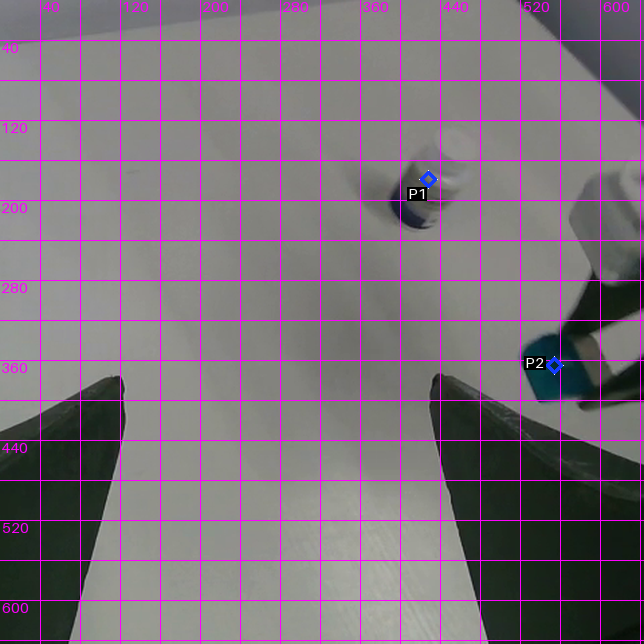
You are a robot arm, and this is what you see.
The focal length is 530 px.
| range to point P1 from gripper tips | 0.346 m |
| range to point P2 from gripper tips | 0.235 m |
